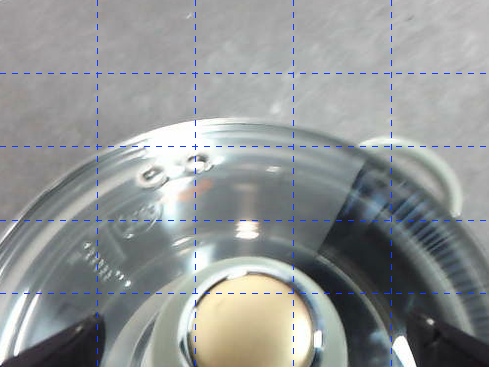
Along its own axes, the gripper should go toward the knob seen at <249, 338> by 0.2 cm left and 0.7 cm down.
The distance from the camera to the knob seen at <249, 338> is 13.9 cm.
